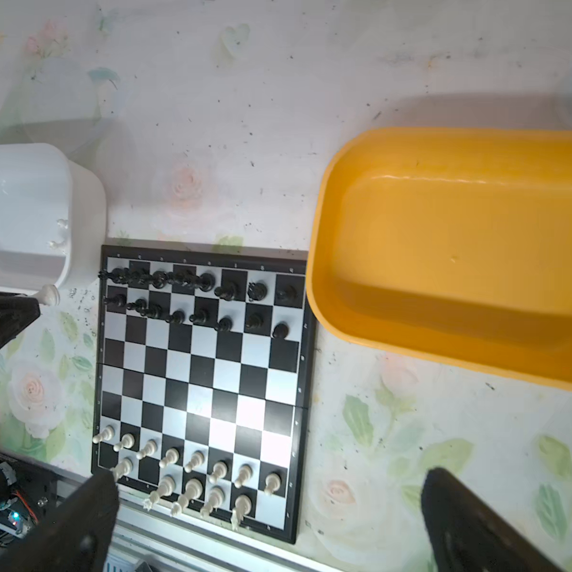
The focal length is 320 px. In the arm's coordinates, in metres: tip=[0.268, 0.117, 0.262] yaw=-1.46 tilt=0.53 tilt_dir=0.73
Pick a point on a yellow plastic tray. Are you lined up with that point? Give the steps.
Yellow plastic tray: at (440, 318)
Spot straight below the gripper: (347, 344)
Gap right in the picture ≈ 0.087 m
Gap up in the picture ≈ 0.028 m
Picture right, in the arm's axes = (cos(yaw), sin(yaw)) = (cos(-1.46), sin(-1.46)) = (0.111, -0.994)
Picture up, in the arm's axes = (-sin(yaw), cos(yaw)) = (0.994, 0.111)
Move = gap right × picture right + gap up × picture up = 0.087 × (0.111, -0.994) + 0.028 × (0.994, 0.111) = (0.037, -0.083) m
Target = tip + move = (0.268, 0.117) + (0.037, -0.083) = (0.305, 0.034) m
Distance to move = √(0.037² + (-0.083)²) = 0.091 m
Lined up (within 0.02 m)? 0.091 ≥ 0.02, so no
